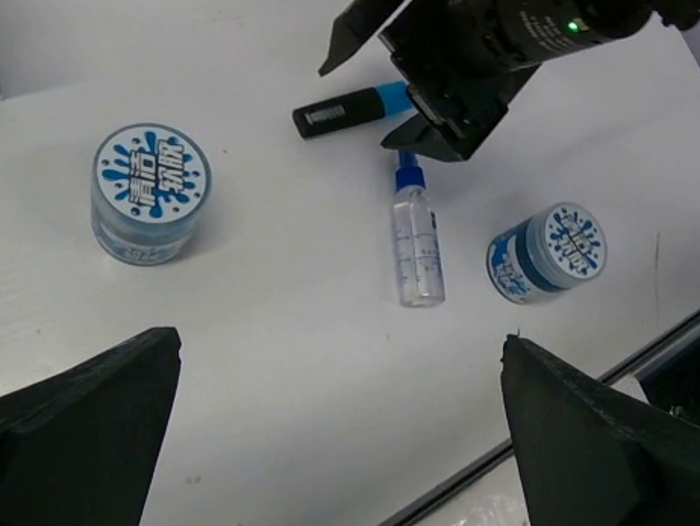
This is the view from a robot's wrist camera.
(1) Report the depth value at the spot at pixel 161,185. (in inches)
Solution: 13.0
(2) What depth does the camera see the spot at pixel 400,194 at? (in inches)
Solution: 18.0
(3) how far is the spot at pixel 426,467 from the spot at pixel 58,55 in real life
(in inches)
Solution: 14.9
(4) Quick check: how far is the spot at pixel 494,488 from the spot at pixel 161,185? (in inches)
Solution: 12.3
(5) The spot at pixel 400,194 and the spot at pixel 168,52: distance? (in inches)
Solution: 7.8
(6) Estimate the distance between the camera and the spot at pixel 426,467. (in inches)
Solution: 16.4
